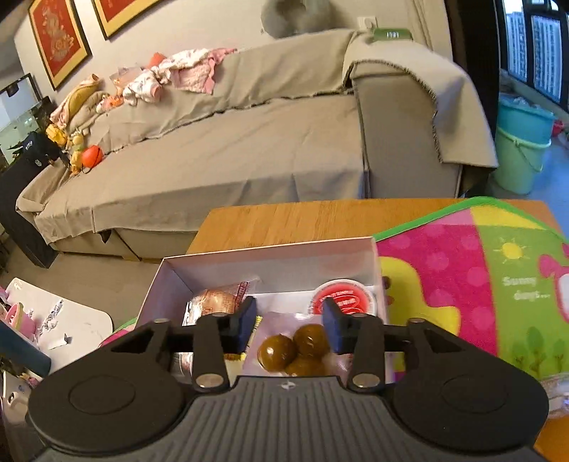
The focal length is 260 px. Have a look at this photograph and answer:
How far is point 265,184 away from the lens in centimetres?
63.9

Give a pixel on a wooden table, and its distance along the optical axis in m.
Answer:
[285,220], 0.347 m

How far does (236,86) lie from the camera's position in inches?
40.42

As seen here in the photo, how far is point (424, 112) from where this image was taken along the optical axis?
423 millimetres

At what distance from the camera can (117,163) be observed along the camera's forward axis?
43.52 inches

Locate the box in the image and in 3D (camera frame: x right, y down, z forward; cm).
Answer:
[270, 259], at (-1.5, 1.6, 22.3)

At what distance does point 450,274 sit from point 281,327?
0.541ft

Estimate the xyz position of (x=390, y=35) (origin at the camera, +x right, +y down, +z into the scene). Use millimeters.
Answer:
(390, -790, 732)

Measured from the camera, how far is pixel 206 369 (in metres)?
0.060

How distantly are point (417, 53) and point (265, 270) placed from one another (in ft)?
2.028

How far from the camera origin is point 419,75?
37.1 cm

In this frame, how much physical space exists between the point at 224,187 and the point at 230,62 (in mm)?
715

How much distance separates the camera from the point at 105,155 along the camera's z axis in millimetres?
1373

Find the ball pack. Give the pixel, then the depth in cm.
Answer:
[293, 350], 16.8 cm

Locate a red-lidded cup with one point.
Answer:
(343, 297)

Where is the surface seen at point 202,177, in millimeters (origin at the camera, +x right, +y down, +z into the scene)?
(-242, -179, 704)

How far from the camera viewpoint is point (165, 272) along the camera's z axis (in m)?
0.235

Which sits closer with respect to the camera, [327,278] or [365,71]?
[327,278]

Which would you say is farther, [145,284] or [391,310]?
[145,284]

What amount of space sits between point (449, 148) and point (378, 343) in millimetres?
539
